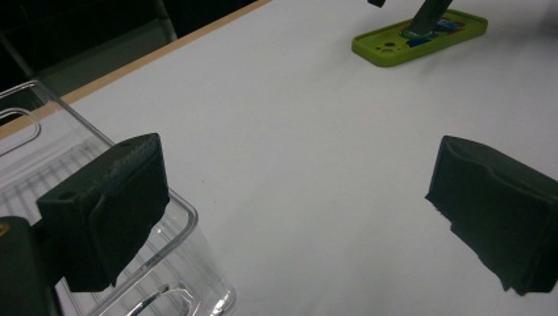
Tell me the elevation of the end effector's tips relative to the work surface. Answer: 0.092 metres.
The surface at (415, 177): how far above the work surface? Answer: 0.000 metres.
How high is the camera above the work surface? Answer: 0.162 metres.
